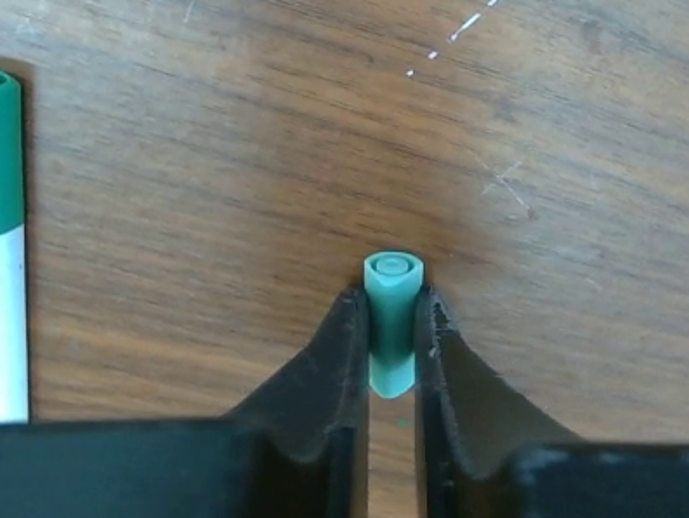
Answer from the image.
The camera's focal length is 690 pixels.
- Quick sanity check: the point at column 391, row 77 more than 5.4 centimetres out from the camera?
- Yes.
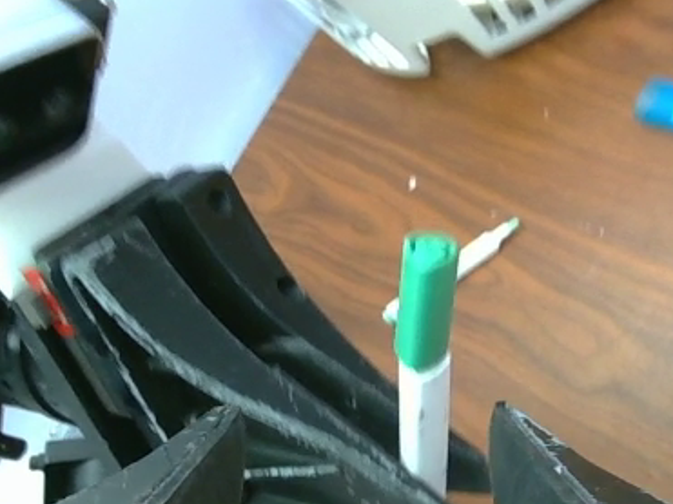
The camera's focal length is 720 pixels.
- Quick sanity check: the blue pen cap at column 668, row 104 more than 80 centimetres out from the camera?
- No.
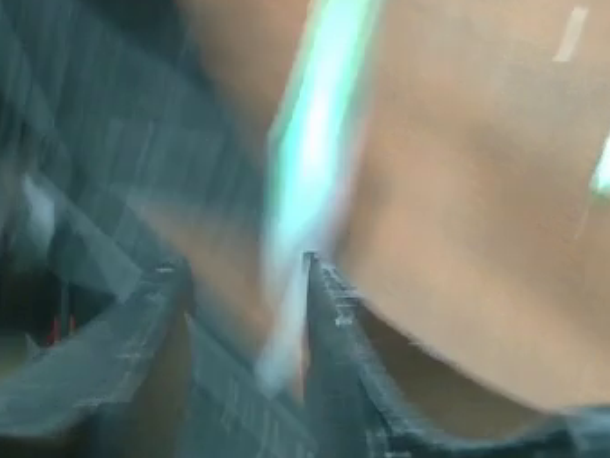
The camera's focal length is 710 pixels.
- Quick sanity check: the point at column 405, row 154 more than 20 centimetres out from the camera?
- Yes.
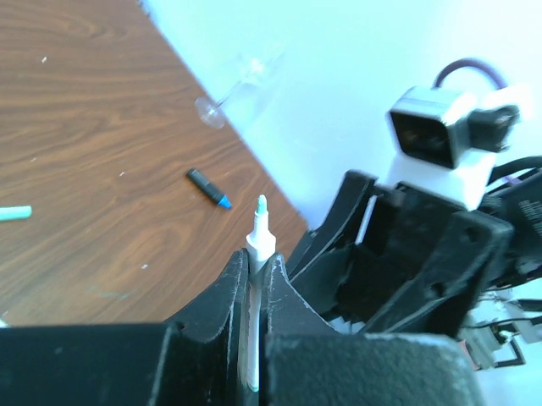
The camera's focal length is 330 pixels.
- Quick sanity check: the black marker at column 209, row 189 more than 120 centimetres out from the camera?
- No.
